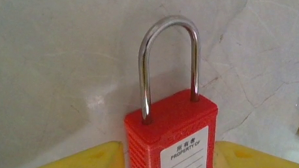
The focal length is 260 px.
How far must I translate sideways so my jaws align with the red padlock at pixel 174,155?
0.2 centimetres right
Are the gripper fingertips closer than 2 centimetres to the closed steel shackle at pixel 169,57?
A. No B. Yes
A. No
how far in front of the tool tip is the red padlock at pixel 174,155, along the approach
1.1 centimetres
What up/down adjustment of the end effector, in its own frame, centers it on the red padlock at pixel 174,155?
1.2 centimetres down
